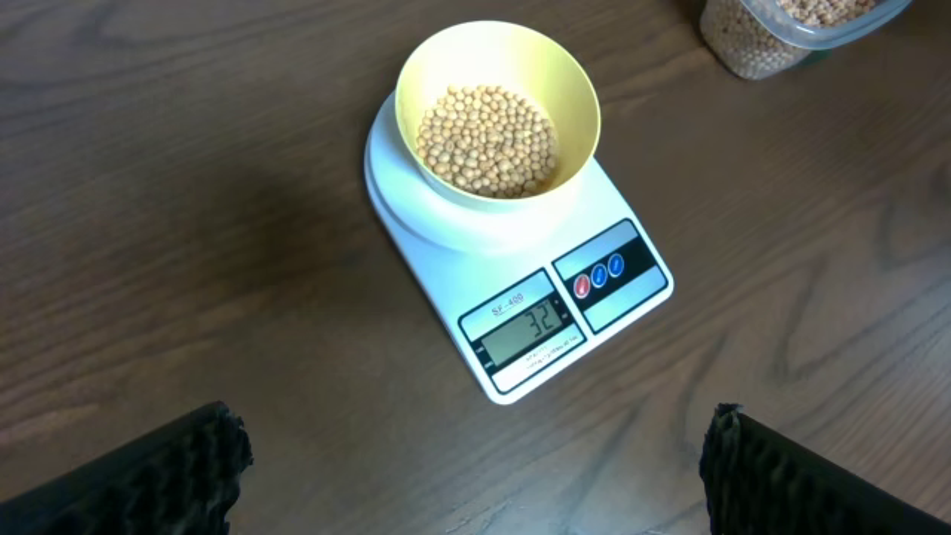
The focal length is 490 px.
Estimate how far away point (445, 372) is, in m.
0.310
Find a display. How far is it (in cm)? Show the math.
Location: (537, 321)
Endpoints: (489, 352), (554, 311)
Size in the image = sqrt((554 - 489)^2 + (352 - 311)^2) = 77 px
Real size: about 5.0 cm
Depth = focal length * real size / size in the image = 490 * 5.0 / 77 = 31.8 cm
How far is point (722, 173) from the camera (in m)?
0.382
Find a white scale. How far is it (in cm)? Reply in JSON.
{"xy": [540, 277], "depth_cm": 31.3}
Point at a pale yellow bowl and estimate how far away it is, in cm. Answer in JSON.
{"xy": [486, 52], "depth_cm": 30.3}
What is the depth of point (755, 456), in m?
0.082
